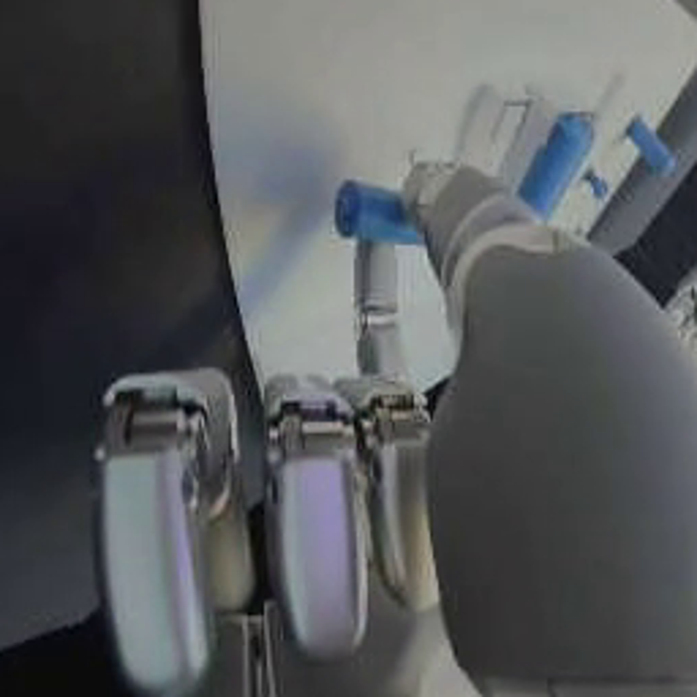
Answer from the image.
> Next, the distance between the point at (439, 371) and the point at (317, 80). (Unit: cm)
32.6 centimetres
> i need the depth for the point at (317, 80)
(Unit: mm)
104 millimetres
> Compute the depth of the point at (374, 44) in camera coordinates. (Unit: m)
0.103 metres
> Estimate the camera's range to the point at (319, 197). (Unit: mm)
141 millimetres
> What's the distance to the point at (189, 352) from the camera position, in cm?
16.5 centimetres
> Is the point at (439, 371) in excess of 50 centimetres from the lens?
Nope
